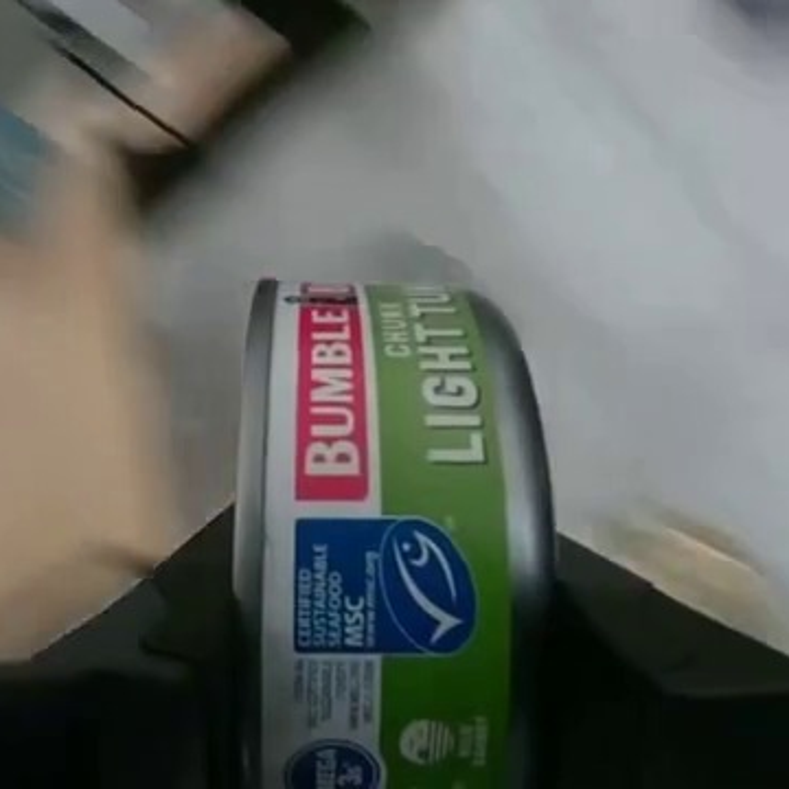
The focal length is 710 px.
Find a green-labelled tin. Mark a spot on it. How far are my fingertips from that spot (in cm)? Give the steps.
Where the fingertips would meet: at (382, 520), depth ≈ 10.9 cm
Green-labelled tin: at (402, 505), depth ≈ 7.5 cm
Forward = object depth - fingertip depth = 7.5 - 10.9 = -3.4 cm
Right of the fingertips ≈ -0.1 cm
Down from the fingertips ≈ -0.7 cm
Total distance = sqrt(forward^2 + right^2 + down^2) = sqrt((-3.4)^2 + (-0.1)^2 + (-0.7)^2) = 3.5 cm
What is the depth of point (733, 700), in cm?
5.0
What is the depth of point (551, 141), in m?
0.445
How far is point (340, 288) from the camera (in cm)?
9.9
